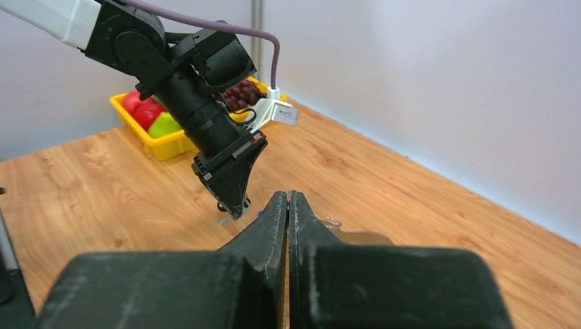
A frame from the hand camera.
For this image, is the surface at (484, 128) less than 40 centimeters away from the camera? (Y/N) N
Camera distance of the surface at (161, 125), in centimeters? Around 61.4 centimeters.
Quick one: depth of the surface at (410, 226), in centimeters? Close to 53.6 centimeters.
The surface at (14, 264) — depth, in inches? Close to 16.5 inches.
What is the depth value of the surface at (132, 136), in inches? I'd say 27.3 inches.
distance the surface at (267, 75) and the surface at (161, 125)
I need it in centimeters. My estimate is 48.0 centimeters.
